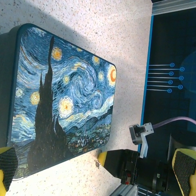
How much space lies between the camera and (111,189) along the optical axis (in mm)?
475

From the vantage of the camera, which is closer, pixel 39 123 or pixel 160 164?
pixel 39 123

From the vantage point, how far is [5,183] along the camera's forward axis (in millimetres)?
81

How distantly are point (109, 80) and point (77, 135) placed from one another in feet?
0.322

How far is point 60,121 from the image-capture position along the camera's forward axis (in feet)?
0.532

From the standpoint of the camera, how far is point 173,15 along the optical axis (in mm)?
699

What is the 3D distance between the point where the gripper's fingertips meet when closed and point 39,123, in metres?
0.069

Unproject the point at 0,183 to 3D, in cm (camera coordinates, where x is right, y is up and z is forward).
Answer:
(-4.9, -4.3, 7.8)

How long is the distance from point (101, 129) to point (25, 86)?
0.140 m

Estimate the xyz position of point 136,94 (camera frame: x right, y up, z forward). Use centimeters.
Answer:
(14.0, 1.3, 59.1)

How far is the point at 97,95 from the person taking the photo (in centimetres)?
21.8

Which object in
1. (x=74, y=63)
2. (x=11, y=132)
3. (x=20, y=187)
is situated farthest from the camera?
(x=20, y=187)

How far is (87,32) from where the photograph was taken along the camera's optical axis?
0.310m

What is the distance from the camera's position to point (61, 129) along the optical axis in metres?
0.164

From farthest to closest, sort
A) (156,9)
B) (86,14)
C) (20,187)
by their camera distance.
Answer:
1. (156,9)
2. (86,14)
3. (20,187)

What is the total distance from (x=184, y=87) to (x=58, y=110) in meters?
0.640

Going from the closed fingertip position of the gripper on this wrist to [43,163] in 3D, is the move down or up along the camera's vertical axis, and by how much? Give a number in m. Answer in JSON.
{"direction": "down", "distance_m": 0.028}

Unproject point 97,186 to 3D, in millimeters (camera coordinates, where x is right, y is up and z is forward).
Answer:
(-3, -223, 397)

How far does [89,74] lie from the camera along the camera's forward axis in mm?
197

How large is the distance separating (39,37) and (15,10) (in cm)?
9.2

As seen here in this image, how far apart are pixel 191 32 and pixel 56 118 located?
2.357 feet

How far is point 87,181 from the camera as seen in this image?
355 millimetres

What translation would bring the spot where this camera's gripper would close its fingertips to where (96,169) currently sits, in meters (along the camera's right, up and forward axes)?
(-0.001, -0.141, 0.294)

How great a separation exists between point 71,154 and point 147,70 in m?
0.622

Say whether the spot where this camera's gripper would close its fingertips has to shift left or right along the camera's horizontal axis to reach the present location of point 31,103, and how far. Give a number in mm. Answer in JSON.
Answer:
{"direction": "left", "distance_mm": 53}

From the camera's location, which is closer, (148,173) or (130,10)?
(148,173)

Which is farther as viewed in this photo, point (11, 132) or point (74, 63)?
point (74, 63)
